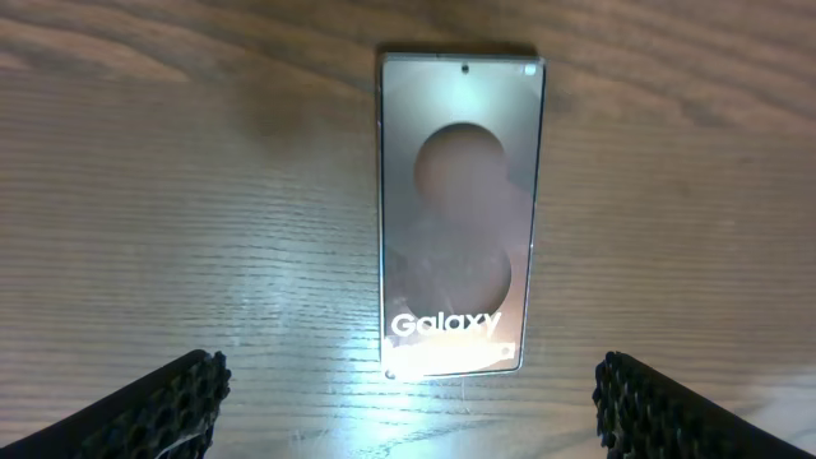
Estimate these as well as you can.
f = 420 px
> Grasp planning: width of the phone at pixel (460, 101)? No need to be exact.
3 in.
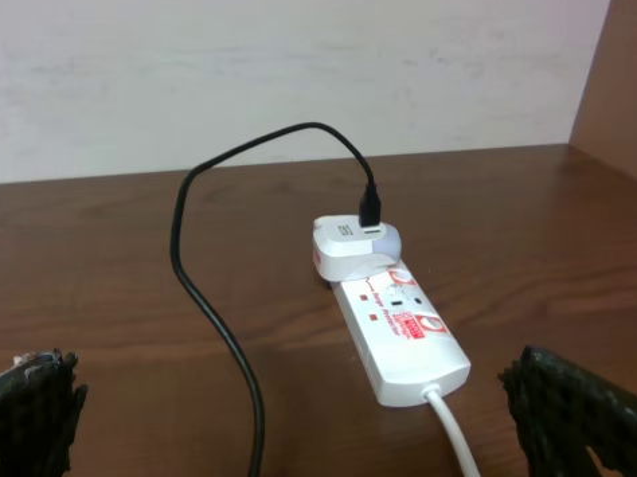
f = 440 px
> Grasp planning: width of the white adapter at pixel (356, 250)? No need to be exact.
3 in.
